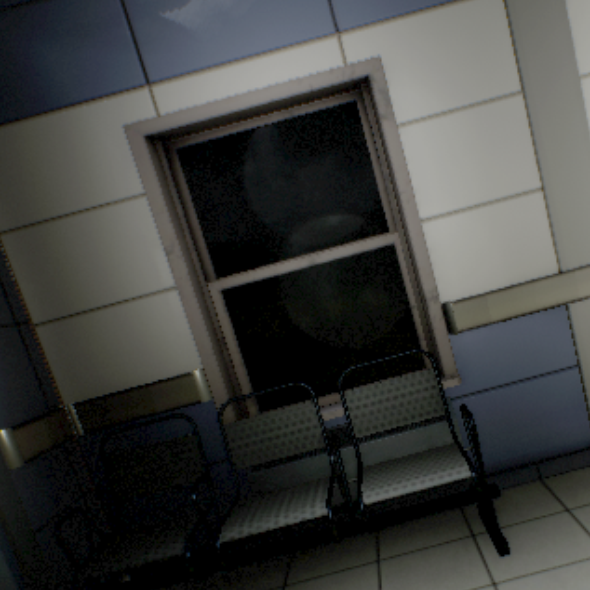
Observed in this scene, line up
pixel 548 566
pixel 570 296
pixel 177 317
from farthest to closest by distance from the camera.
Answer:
1. pixel 177 317
2. pixel 570 296
3. pixel 548 566

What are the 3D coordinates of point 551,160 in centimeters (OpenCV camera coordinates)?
(138, -70, 316)

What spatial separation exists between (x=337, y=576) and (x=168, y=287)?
178 cm

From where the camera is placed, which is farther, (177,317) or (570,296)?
(177,317)

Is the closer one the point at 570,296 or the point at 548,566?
the point at 548,566

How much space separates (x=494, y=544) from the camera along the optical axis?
2606mm

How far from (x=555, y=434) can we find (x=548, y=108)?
1.77 metres

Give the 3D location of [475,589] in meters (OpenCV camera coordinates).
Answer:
(0.76, 1.25, 2.28)

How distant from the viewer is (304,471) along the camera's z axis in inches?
127

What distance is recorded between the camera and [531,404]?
321 cm

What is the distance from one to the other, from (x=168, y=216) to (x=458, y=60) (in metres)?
1.72

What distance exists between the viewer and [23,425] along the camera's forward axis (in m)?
3.03

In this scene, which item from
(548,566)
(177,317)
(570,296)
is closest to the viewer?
(548,566)

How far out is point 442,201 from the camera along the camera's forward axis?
3.26 m

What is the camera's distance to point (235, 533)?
261 centimetres

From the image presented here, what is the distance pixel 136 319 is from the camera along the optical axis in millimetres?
3462

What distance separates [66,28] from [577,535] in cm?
353

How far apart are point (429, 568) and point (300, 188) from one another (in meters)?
2.16

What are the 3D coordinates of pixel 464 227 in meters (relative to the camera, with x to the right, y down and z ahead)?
(0.94, -0.35, 3.24)

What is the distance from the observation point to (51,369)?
3524mm

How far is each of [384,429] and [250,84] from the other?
1.91 meters

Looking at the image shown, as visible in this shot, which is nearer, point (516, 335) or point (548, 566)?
point (548, 566)

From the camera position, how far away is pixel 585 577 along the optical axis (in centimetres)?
210
